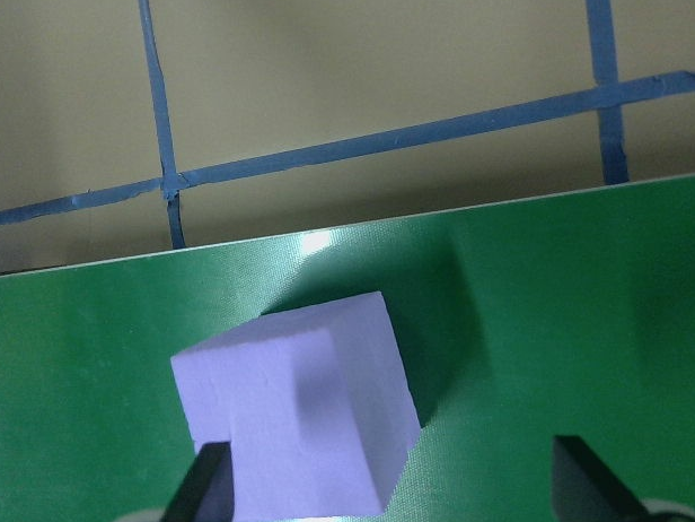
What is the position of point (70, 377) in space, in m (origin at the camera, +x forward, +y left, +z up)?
(0.271, 0.143, -0.060)

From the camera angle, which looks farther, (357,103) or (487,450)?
(357,103)

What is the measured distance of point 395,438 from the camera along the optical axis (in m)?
0.181

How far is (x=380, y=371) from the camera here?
18.5 centimetres

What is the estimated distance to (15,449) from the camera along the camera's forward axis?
0.290 m

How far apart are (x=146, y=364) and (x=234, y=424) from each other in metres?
0.100

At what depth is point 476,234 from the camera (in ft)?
0.634

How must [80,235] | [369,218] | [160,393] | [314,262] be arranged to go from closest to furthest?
[314,262] → [160,393] → [369,218] → [80,235]

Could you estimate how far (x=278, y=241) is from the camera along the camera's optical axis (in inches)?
8.75

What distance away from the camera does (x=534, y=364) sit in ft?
0.623

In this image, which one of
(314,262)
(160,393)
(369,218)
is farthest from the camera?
(369,218)

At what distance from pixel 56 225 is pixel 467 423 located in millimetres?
304

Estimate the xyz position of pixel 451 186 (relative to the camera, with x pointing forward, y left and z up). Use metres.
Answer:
(0.264, -0.053, 0.038)

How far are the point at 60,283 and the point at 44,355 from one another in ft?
0.136

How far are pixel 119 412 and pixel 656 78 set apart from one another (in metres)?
0.298

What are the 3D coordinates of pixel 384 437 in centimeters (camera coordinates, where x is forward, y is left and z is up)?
(17.3, -1.2, -5.8)

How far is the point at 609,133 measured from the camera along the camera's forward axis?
238 mm

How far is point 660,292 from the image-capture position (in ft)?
0.572

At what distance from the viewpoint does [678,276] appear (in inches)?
6.79

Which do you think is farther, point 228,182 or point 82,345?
point 228,182

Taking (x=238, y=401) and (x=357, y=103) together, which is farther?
(x=357, y=103)

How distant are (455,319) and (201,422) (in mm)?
99

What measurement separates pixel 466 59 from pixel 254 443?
7.93 inches
